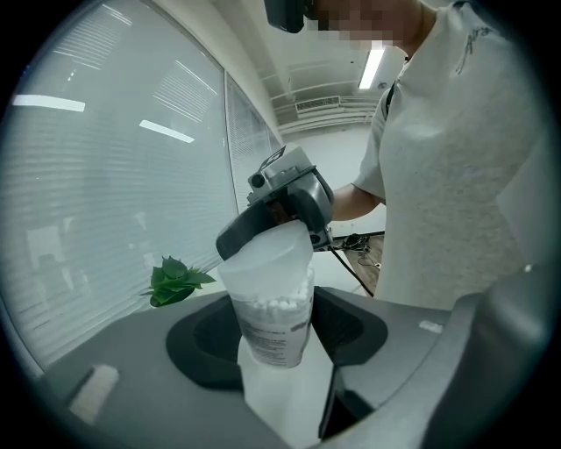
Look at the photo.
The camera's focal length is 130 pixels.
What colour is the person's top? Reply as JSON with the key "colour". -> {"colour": "white"}
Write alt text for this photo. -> A gripper holds a translucent cup of small white pieces while a person stands nearby with a second gripper device.
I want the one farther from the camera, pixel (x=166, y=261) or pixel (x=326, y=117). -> pixel (x=326, y=117)
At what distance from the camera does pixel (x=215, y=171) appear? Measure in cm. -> 67.4
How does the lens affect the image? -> It gives a wide fisheye view with curved distortion and dark corners.
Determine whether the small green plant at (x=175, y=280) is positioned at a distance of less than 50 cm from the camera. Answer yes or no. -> Yes
